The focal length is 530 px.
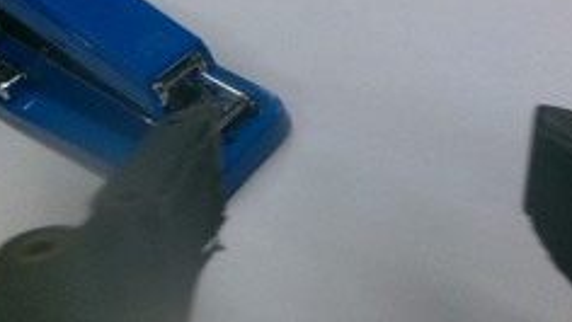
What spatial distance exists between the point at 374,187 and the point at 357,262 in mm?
25

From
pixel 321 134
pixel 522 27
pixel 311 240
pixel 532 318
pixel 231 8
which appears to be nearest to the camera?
pixel 532 318

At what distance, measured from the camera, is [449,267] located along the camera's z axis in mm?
137

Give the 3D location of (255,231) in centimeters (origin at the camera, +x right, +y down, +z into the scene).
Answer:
(-0.8, 1.9, 15.3)

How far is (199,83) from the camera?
160 mm

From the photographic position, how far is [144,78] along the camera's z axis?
0.147 meters

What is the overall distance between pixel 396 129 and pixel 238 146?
0.051m

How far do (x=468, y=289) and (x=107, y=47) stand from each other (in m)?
0.117

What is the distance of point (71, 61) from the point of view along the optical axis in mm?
174

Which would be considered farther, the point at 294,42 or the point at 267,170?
the point at 294,42

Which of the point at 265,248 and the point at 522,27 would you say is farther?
the point at 522,27

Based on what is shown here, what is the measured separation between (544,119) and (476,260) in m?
0.059

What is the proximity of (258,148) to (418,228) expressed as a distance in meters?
0.053

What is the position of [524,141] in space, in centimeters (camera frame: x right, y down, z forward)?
(7.5, -0.6, 16.0)

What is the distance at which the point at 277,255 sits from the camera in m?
0.146

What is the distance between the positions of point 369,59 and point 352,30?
0.064ft

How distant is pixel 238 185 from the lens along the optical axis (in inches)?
6.34

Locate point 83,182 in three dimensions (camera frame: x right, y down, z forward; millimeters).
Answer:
(-63, 6, 172)

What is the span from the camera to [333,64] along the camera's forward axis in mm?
194

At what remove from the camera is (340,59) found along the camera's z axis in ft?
0.641

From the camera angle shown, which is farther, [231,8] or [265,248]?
[231,8]

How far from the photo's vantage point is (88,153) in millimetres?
169

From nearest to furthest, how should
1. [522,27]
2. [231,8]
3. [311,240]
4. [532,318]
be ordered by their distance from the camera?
[532,318]
[311,240]
[522,27]
[231,8]
